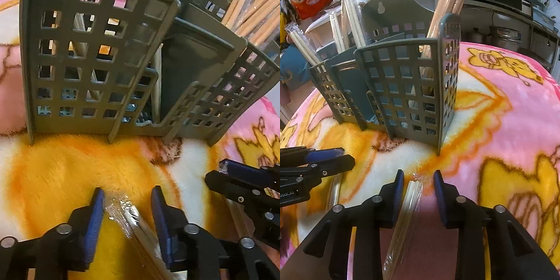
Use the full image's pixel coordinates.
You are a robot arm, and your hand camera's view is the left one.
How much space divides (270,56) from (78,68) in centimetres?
15.2

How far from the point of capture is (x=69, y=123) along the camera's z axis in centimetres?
12.0

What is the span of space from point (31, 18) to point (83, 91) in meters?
0.052

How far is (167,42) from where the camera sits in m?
0.152

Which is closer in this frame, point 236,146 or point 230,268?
point 230,268

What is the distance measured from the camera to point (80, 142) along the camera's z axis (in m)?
0.131

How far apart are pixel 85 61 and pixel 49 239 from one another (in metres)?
0.083

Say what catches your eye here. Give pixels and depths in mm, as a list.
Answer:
- grey perforated plastic utensil caddy (94, 77): 96 mm

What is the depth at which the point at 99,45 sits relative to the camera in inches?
3.08

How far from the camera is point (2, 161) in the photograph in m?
0.099

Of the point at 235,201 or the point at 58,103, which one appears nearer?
the point at 58,103

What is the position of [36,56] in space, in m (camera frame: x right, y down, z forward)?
(-0.047, -0.040, 0.072)

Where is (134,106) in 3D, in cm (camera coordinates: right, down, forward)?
(-0.4, -2.2, 12.5)

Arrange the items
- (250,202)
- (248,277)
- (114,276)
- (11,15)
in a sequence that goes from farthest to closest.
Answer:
(11,15) → (250,202) → (114,276) → (248,277)

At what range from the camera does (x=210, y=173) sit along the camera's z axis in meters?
0.154

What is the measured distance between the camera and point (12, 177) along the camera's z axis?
97mm

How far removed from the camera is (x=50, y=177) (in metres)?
0.108

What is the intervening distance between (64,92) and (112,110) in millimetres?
35
